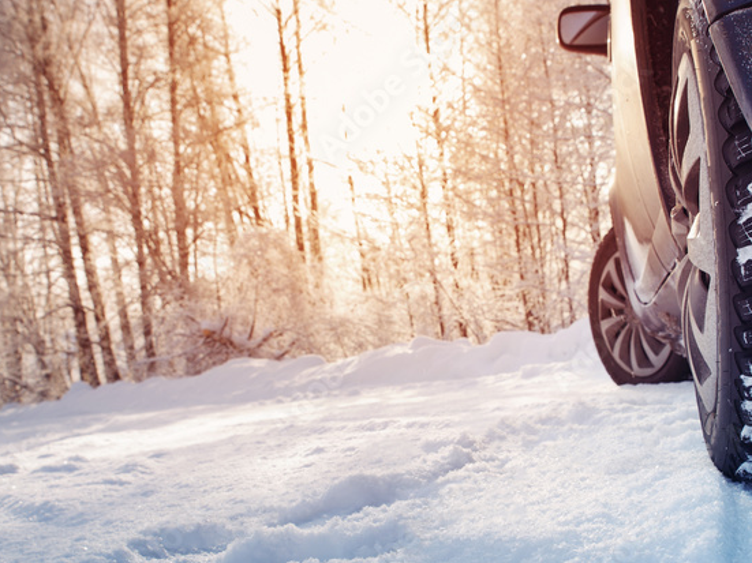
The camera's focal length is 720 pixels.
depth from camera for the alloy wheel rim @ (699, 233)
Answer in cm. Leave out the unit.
92.0
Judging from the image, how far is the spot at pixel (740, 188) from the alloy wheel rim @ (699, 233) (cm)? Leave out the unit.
9.8
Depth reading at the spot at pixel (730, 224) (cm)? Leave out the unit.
84.0
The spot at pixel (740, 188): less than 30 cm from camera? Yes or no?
no
